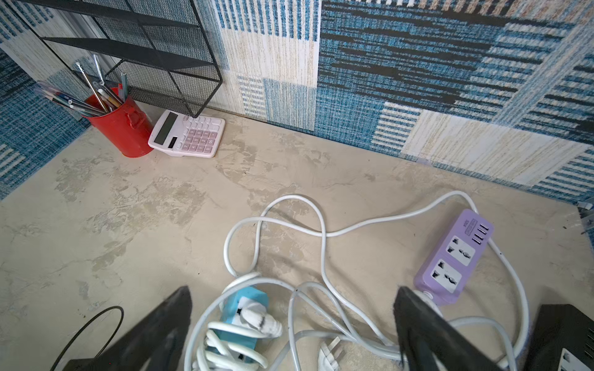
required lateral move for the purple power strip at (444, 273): right
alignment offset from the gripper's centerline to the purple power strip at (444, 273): right by 22.7 centimeters and down by 16.7 centimeters
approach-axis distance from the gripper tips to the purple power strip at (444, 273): 16.5 centimeters
